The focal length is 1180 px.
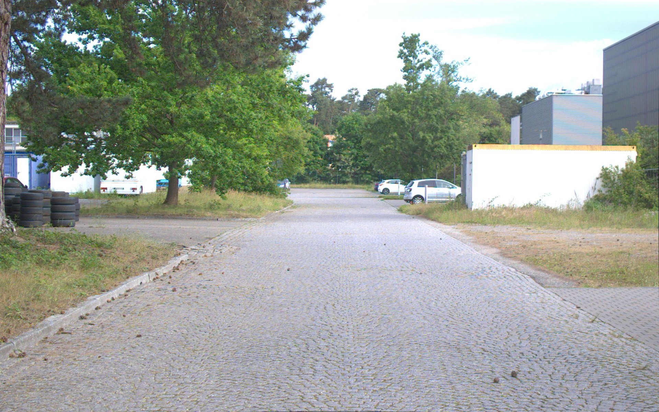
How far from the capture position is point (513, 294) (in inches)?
635

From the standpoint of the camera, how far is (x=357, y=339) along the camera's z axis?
1124cm

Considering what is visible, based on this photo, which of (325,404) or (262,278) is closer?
(325,404)

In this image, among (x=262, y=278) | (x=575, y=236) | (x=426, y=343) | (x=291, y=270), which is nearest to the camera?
(x=426, y=343)

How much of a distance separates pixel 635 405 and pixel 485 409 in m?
1.10

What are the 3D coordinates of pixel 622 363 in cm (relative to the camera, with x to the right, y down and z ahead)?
(254, 138, 1012)

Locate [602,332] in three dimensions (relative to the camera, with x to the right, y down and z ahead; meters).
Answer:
(2.89, 1.36, 12.32)

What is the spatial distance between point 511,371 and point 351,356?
1.50 meters

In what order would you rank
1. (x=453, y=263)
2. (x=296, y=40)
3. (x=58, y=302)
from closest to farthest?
1. (x=58, y=302)
2. (x=453, y=263)
3. (x=296, y=40)

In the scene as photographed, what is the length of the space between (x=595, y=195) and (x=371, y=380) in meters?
36.0

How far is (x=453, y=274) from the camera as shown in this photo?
62.8ft

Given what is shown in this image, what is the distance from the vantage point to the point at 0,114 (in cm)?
1900

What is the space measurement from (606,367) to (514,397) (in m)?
1.70

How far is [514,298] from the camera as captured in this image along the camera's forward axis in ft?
51.3

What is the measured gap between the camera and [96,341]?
11.5 metres

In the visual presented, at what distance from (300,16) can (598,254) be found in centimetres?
816

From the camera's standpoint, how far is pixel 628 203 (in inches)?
1700

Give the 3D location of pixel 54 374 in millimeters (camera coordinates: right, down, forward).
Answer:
(-2228, 1403, 9616)

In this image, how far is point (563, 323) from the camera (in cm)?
1302

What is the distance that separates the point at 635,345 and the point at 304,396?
438 centimetres

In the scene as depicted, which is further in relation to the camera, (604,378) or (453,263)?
(453,263)

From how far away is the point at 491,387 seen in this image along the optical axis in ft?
29.0
